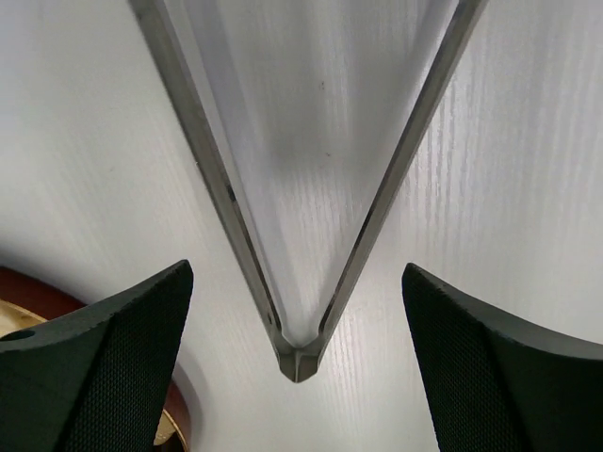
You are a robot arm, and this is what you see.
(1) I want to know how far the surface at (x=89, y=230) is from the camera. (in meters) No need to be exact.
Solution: 0.19 m
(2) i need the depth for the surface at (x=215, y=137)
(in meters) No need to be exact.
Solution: 0.16 m
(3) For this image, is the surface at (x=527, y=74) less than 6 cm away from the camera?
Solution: no
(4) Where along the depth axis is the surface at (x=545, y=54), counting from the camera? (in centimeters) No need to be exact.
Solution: 14 cm
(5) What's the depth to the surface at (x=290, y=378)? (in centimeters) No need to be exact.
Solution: 24 cm
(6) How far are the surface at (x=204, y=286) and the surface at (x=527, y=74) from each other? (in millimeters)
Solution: 182 mm
